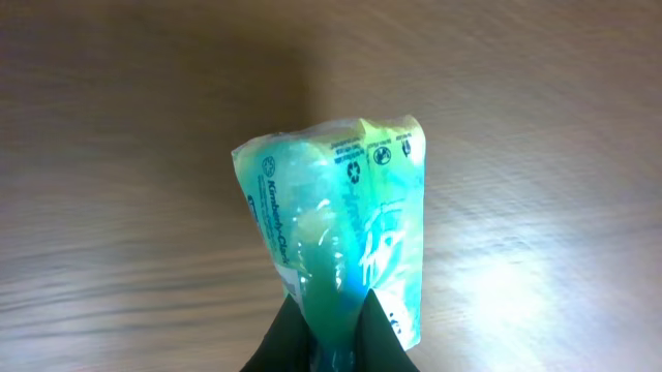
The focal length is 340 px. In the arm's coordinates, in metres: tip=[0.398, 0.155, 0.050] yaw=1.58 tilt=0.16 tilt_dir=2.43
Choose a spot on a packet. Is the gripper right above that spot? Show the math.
Packet: pixel (332, 177)
Going straight down, the gripper lands at: (327, 307)
Offset right in the picture: about -0.001 m
Offset up in the picture: about 0.042 m
Picture right, in the arm's axes = (cos(yaw), sin(yaw)) = (cos(1.58), sin(1.58)) = (-0.009, 1.000)
Picture up, in the arm's axes = (-sin(yaw), cos(yaw)) = (-1.000, -0.009)
Move = offset right * picture right + offset up * picture up = -0.001 * (-0.009, 1.000) + 0.042 * (-1.000, -0.009) = (-0.042, -0.001) m
Target = tip + move = (0.398, 0.155) + (-0.042, -0.001) = (0.356, 0.154) m
Distance to move = sqrt((-0.042)^2 + (-0.001)^2) = 0.042 m
Lined up (within 0.02 m)? 0.042 >= 0.02, so no
